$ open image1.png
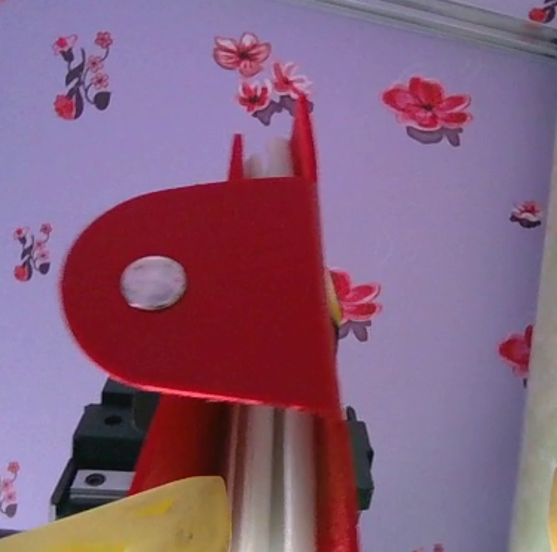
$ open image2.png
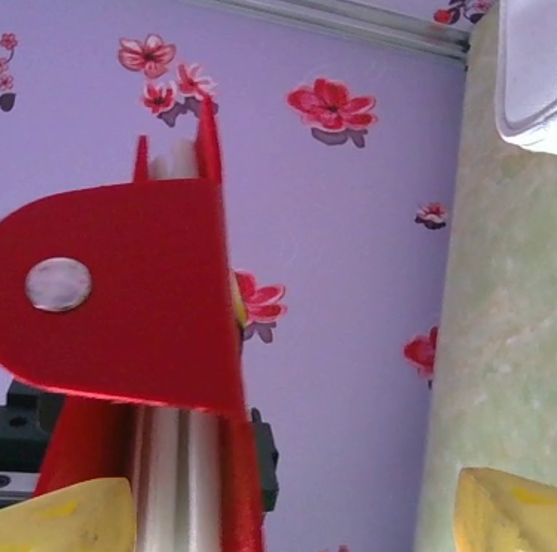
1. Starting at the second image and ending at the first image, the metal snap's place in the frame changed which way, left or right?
right
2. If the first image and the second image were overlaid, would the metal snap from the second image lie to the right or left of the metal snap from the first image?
left
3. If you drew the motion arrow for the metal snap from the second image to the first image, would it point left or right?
right
